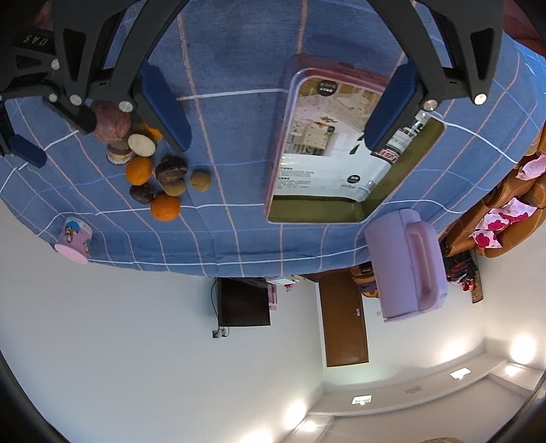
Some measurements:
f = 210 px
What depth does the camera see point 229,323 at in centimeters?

149.1

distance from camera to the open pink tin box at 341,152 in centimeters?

23.3

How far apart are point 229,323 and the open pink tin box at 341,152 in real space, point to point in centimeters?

167.7

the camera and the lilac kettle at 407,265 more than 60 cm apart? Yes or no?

No.

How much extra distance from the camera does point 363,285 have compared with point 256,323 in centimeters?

137.5

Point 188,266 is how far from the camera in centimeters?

43.0

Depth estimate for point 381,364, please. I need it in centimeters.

289.0

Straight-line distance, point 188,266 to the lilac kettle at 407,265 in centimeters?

45.6

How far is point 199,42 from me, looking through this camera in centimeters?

11.3

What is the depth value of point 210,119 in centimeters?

18.2

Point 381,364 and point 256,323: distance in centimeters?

314.2

